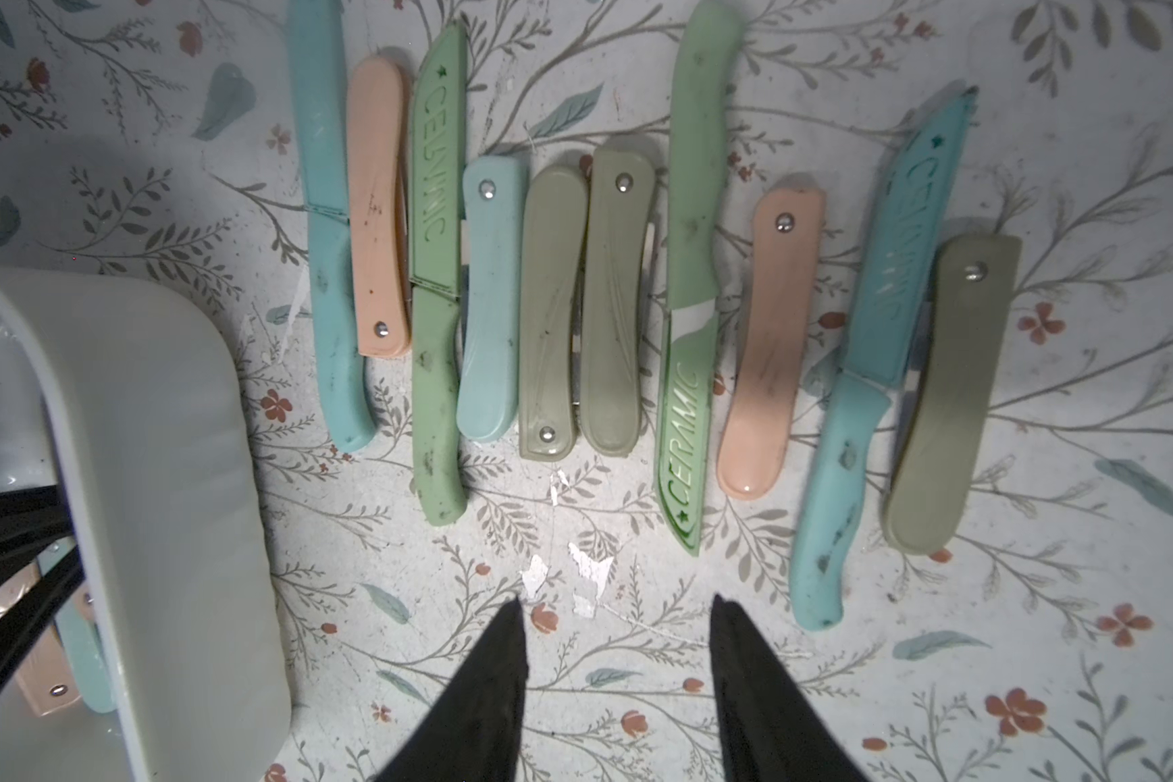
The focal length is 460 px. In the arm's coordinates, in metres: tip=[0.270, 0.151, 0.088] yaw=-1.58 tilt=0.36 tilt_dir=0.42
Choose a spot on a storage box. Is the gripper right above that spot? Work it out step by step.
Storage box: pixel (157, 461)
Spot straight below the gripper: (662, 485)
Error right in the picture ~ -0.173 m
Error up in the picture ~ 0.011 m
Picture right, in the arm's axes = (cos(yaw), sin(yaw)) = (cos(-1.58), sin(-1.58)) = (-0.009, -1.000)
Picture up, in the arm's axes = (-sin(yaw), cos(yaw)) = (1.000, -0.009)
Move = error right * picture right + error up * picture up = -0.173 * (-0.009, -1.000) + 0.011 * (1.000, -0.009) = (0.013, 0.173) m
Target = tip + move = (0.270, 0.151) + (0.013, 0.173) = (0.283, 0.324) m
Distance to move = sqrt(0.013**2 + 0.173**2) = 0.173 m
Lined up (within 0.02 m)? 0.173 >= 0.02, so no
